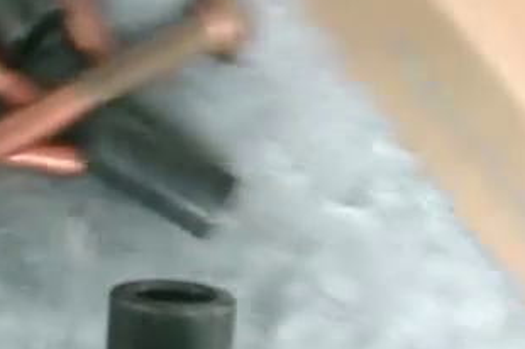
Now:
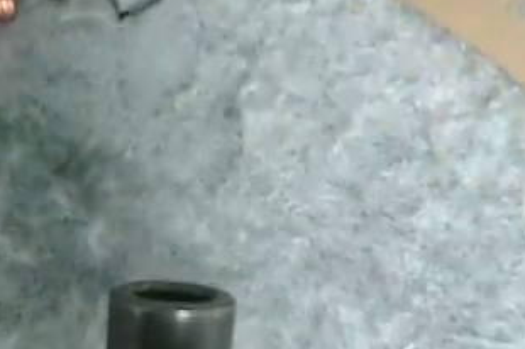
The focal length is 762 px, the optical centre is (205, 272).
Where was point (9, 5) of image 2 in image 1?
[75, 163]
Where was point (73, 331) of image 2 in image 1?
out of view
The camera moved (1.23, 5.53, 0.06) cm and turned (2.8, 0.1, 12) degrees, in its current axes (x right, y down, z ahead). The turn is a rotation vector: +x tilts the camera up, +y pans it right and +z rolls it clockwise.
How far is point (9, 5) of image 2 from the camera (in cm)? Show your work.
Match in image 1: (75, 163)
Lens distortion: small
Without the rotation = (75, 163) rotated by (-2.8, -0.1, -12) degrees = (58, 230)
Disparity in y = 230 - 5 = 225 px
Pixels from centre = 230 - 272 = -42 px
Depth = (focal length * move down - pixels from centre * move ahead) / disparity = (762 * 5.53 - (-42) * 0.06) / 225 = (4213.86 - (-2.52)) / 225 = 4216.38 / 225 = 18.7 cm
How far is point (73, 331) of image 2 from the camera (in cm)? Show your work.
Match in image 1: out of view, so can't triangulate
Depth by eye ≈ 17.8 cm
